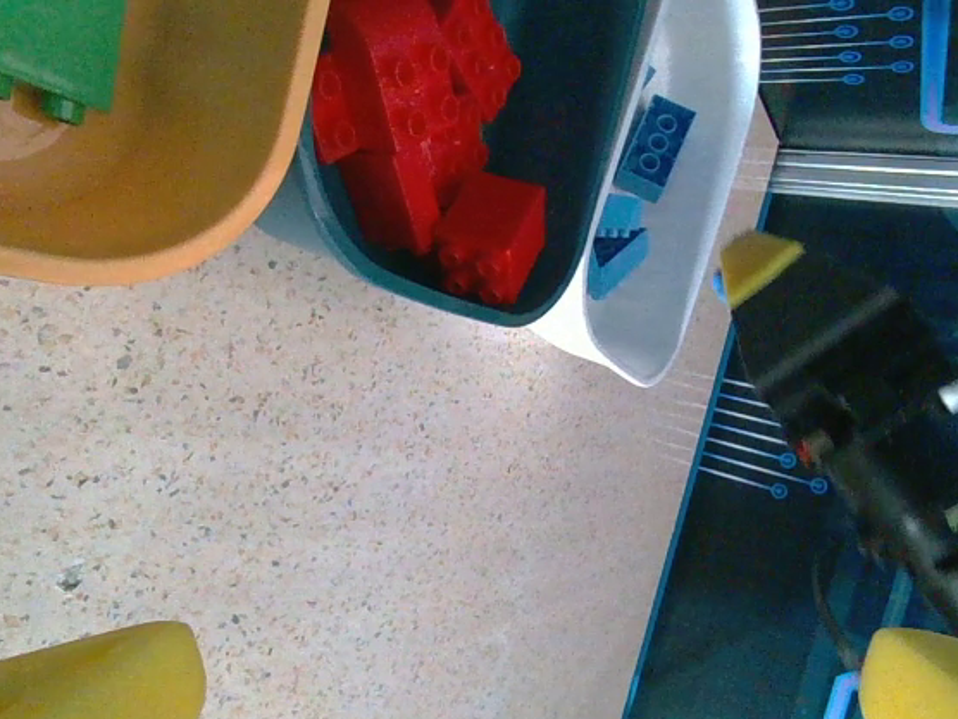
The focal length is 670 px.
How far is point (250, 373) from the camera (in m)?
0.25
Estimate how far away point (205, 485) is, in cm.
24.5
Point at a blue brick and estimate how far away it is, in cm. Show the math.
Pixel: (648, 162)
Edge pixels: (633, 194), (676, 104)
Span in the image = sqrt((676 - 633)^2 + (194 - 104)^2) = 100 px
True span: about 6.7 cm
Depth = focal length * true span / span in the image = 670 * 6.7 / 100 = 44.9 cm
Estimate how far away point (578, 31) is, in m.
0.30
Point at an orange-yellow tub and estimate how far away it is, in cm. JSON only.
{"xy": [128, 197], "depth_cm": 16.8}
